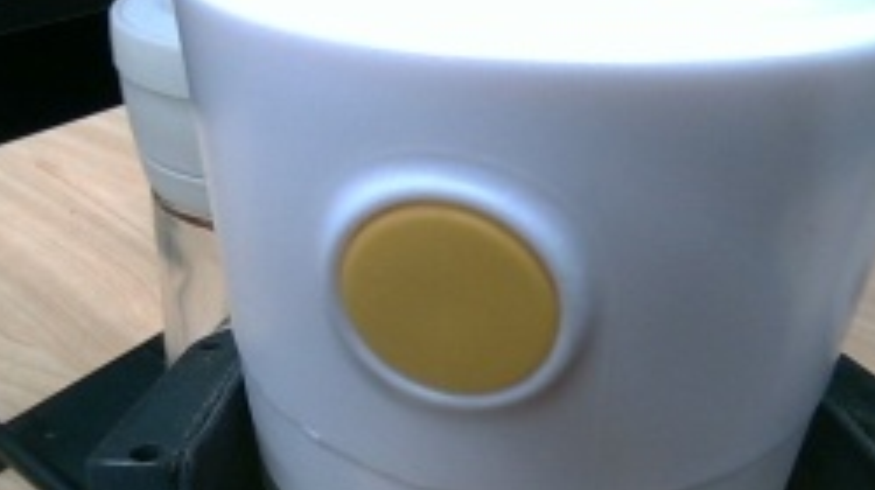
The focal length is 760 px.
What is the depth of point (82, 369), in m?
0.284
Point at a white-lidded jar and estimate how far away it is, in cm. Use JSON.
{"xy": [145, 29], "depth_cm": 13.8}
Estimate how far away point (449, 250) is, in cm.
3.9
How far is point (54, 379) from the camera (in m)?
0.278
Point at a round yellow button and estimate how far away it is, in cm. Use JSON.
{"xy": [449, 292], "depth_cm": 4.0}
